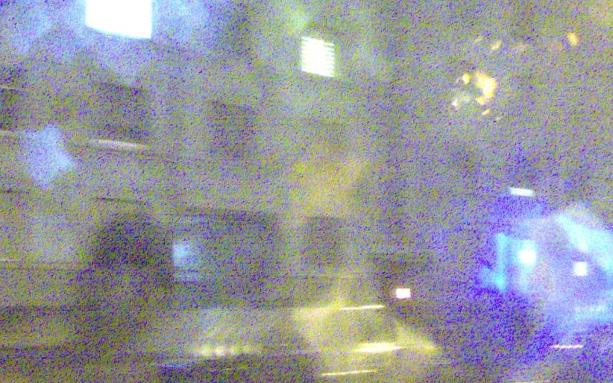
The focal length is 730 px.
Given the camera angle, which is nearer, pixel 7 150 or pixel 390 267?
pixel 7 150

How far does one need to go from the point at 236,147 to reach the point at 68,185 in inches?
218

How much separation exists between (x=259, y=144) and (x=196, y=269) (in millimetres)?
5845

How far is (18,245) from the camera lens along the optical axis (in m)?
17.4

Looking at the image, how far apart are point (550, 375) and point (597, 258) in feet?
89.9

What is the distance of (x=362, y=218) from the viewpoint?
25.1 metres

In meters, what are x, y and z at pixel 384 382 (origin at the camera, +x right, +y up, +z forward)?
(0.66, -1.58, 6.36)

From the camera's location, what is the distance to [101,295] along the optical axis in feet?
42.1

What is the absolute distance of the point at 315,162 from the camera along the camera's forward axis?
2412 cm

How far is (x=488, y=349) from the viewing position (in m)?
8.53

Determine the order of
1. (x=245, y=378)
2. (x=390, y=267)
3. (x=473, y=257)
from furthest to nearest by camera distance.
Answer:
(x=473, y=257) → (x=390, y=267) → (x=245, y=378)

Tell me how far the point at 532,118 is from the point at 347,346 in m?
27.0

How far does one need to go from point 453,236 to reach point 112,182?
1394 cm

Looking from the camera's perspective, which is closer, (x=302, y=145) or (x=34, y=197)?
(x=34, y=197)

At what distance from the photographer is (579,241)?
33.4 metres

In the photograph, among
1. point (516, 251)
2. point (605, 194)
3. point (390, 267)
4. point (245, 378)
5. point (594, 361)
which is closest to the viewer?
point (245, 378)

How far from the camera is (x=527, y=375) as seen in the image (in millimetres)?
8271

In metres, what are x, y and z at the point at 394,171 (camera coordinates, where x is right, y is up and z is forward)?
(2.98, 0.64, 27.00)

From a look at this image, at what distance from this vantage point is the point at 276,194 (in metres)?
22.8

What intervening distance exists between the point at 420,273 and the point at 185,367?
22054 mm

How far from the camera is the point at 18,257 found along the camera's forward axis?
1728cm

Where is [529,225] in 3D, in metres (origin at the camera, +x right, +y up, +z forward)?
(8.69, -1.37, 31.02)

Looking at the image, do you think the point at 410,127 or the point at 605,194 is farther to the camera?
the point at 605,194
